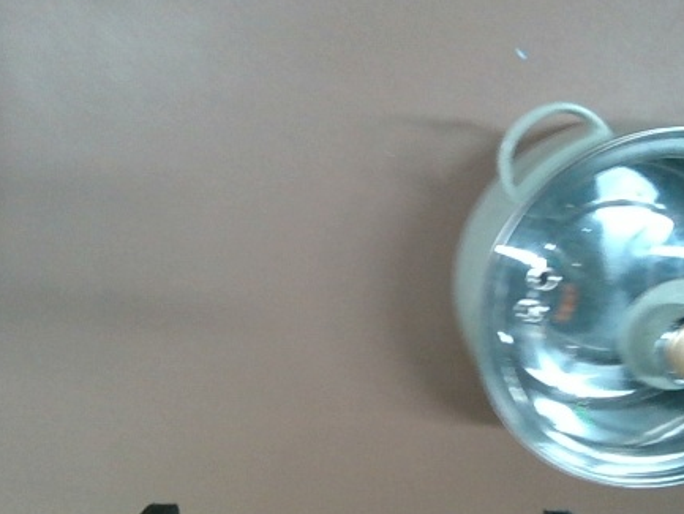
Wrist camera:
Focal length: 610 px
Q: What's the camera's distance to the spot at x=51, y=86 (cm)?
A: 51.4
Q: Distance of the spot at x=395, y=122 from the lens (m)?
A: 0.495
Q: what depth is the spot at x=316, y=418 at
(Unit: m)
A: 0.550
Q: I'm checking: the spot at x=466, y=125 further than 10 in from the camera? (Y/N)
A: Y.
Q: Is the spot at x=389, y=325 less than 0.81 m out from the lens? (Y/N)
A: Y.
